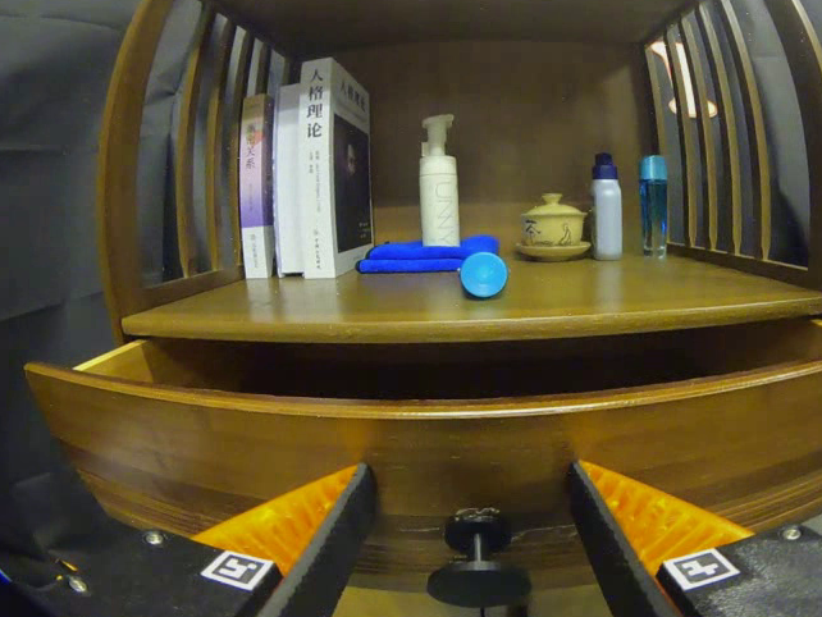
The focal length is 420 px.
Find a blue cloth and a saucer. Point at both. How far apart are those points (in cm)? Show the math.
Blue cloth: at (405, 254), depth ≈ 43.5 cm
Saucer: at (553, 254), depth ≈ 45.9 cm
Gap in the image plane ≈ 16.1 cm
Depth gap = 45.9 − 43.5 = 2.4 cm
Total distance = √(gap in the image plane² + depth gap²) = √(16.1² + 2.4²) = 16.3 cm
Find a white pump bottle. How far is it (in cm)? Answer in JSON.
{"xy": [439, 183], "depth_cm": 45.9}
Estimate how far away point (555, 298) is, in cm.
28.2
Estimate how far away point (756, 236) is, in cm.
32.6
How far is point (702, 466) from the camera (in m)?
0.145
